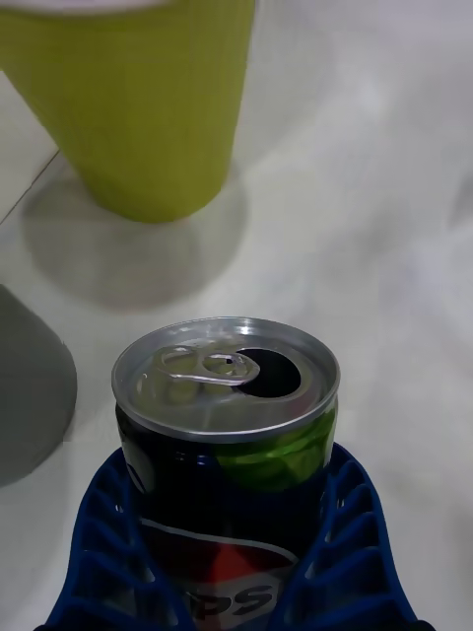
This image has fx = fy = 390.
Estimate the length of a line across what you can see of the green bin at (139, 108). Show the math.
True size: about 15.3 cm
Edge pixels: (33, 111), (238, 111)
Size in pixels = 238 - 33 = 205 px
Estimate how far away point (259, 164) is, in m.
0.417
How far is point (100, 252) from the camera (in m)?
0.382
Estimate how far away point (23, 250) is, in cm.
38.0
